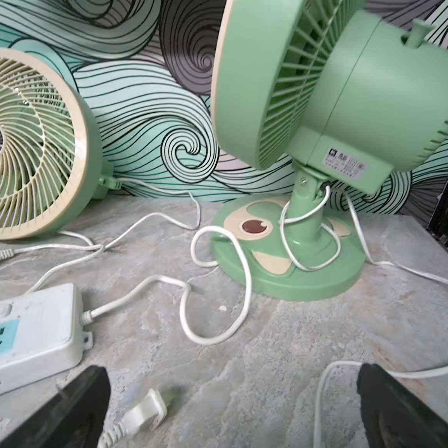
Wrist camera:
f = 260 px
Side offset from my fingertips to the white plug near (150, 412), in centimetres?
Answer: left: 5.7 cm
what's the forward distance to the white plug near (150, 412) from the fingertips along the gripper's axis
Use centimetres.
Answer: roughly 5.2 cm
